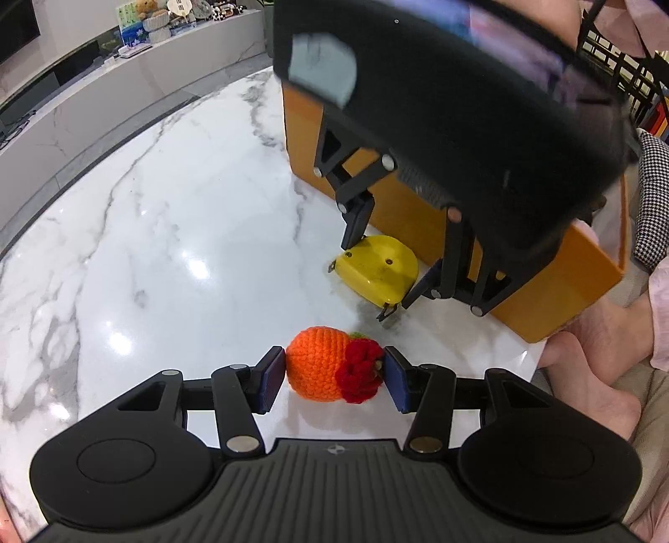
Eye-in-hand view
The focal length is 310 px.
Q: What is the distance between the camera and the orange box located at (581, 274), in meters? Leave out the unit.
A: 0.152
Q: How much length does the orange crocheted fruit located at (314, 355) have, in meters? Leave out the unit.
A: 0.035
